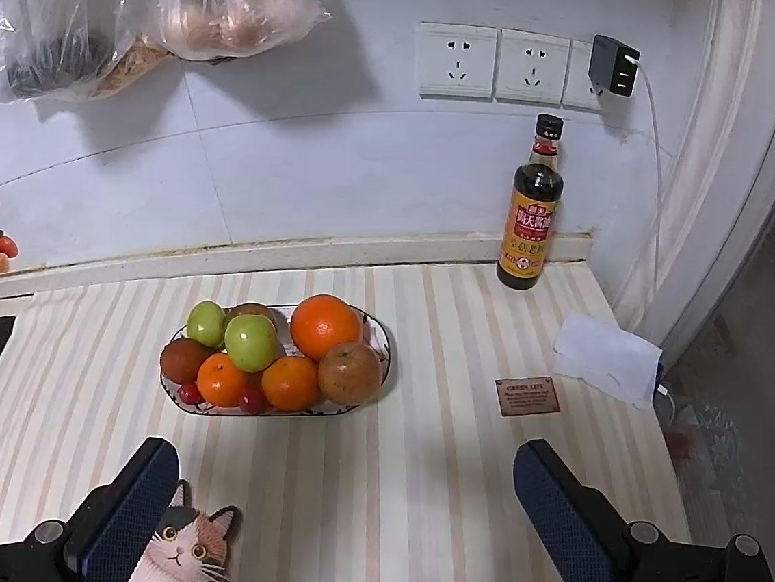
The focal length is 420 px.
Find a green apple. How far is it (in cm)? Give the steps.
Location: (208, 319)
Opposite edges: (201, 344), (212, 301)
Size in pixels = √((212 - 201)² + (344 - 301)²) = 44 px
Actual size ≈ 5.3 cm
Distance = focal length · actual size / size in pixels = 420 · 5.3 / 44 = 50.6 cm
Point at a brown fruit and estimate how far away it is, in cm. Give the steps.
Location: (349, 372)
Opposite edges: (318, 373), (381, 373)
Size in pixels = 381 - 318 = 63 px
Actual size ≈ 6.1 cm
Distance = focal length · actual size / size in pixels = 420 · 6.1 / 63 = 40.7 cm
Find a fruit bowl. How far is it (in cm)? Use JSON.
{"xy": [375, 329], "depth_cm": 49.8}
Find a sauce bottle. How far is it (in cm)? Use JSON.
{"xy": [539, 186], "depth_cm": 44.0}
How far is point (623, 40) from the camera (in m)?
0.329
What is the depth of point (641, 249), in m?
0.475
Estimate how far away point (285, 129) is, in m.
0.457
